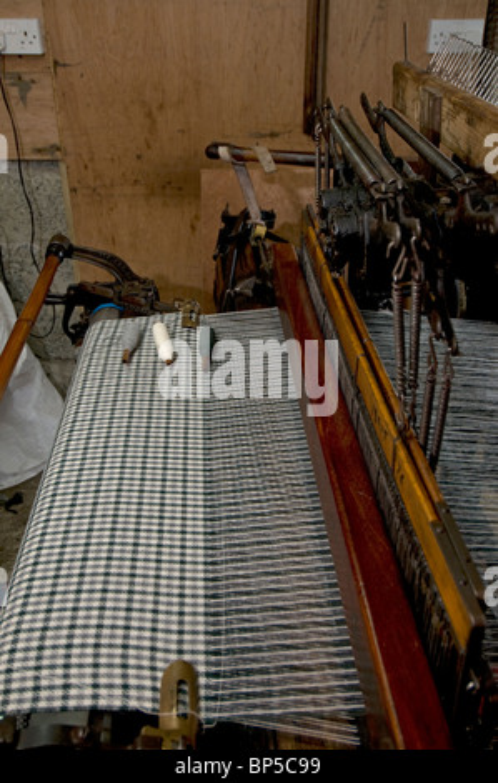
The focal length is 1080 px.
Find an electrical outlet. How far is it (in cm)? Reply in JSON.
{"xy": [453, 29], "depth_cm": 282.2}
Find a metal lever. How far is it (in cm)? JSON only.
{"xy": [177, 708], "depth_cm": 126.1}
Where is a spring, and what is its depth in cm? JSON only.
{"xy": [415, 342], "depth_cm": 134.1}
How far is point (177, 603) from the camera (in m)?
1.42
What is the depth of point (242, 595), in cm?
142.9
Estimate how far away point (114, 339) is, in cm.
204.7
